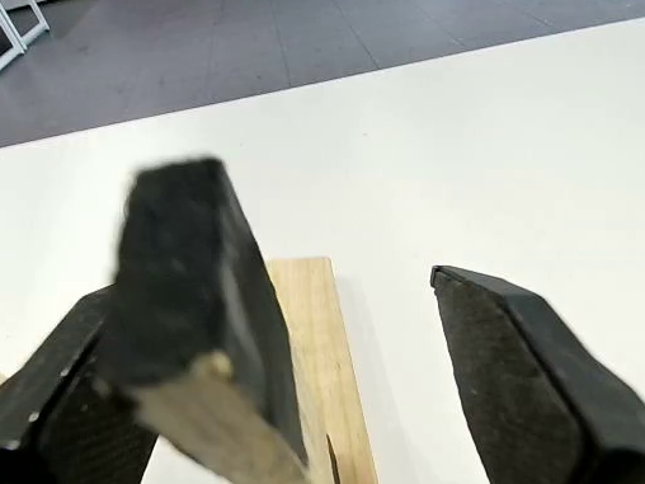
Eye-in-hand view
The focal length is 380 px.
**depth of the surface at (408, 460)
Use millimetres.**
141 millimetres.

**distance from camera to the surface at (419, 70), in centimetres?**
35 centimetres.

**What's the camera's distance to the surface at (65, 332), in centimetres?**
6 centimetres.

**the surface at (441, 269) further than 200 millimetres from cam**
No.

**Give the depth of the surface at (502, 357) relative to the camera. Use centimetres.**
7 centimetres.

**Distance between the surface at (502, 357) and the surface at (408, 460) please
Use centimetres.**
10 centimetres.

